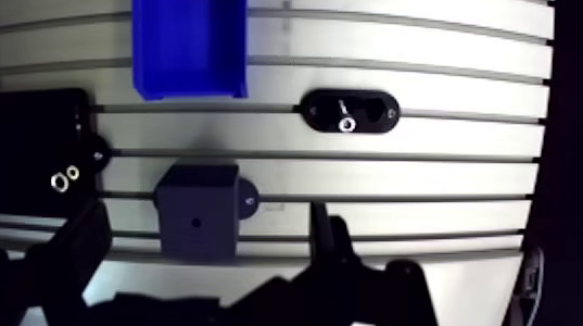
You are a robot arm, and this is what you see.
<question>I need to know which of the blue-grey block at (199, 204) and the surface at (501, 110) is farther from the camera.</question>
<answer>surface at (501, 110)</answer>
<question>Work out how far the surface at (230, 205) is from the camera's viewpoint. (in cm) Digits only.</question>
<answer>38.6</answer>
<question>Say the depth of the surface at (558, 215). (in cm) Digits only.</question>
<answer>157.3</answer>
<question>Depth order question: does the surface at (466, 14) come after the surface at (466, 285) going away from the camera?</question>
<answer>No</answer>
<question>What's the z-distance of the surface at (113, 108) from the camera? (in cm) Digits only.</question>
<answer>43.0</answer>
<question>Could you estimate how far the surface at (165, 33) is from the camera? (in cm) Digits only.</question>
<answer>39.9</answer>
